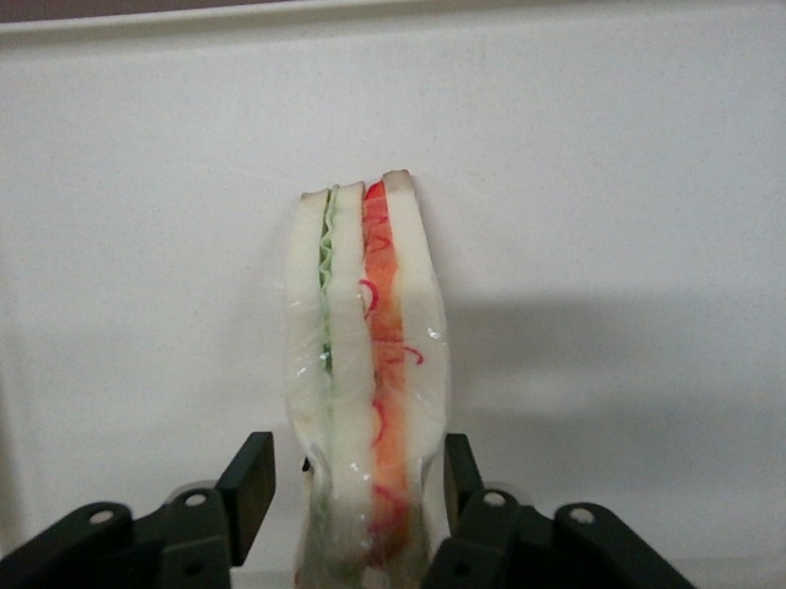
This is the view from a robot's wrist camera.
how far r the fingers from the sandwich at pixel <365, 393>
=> around 1.6 in
